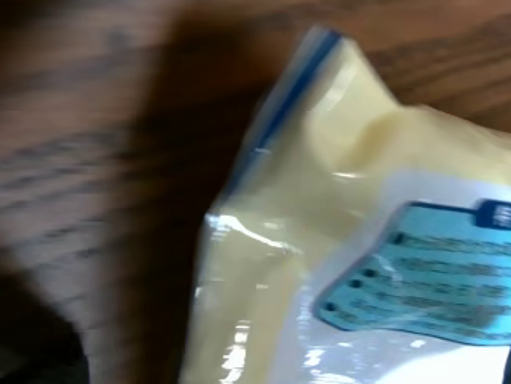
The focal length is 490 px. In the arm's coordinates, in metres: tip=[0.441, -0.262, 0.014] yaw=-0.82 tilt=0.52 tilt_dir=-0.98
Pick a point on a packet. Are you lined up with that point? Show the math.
Packet: at (419, 240)
Spot straight below the gripper: (278, 364)
Gap right in the picture ≈ 0.020 m
Gap up in the picture ≈ 0.030 m
Picture right, in the arm's axes = (cos(yaw), sin(yaw)) = (cos(-0.82), sin(-0.82)) = (0.682, -0.731)
Picture up, in the arm's axes = (-sin(yaw), cos(yaw)) = (0.731, 0.682)
Move = gap right × picture right + gap up × picture up = 0.020 × (0.682, -0.731) + 0.030 × (0.731, 0.682) = (0.036, 0.006) m
New position = tip + move = (0.441, -0.262) + (0.036, 0.006) = (0.477, -0.256) m
Distance to move = √(0.036² + 0.006²) = 0.036 m
Lined up (within 0.02 m)? 0.036 ≥ 0.02, so no
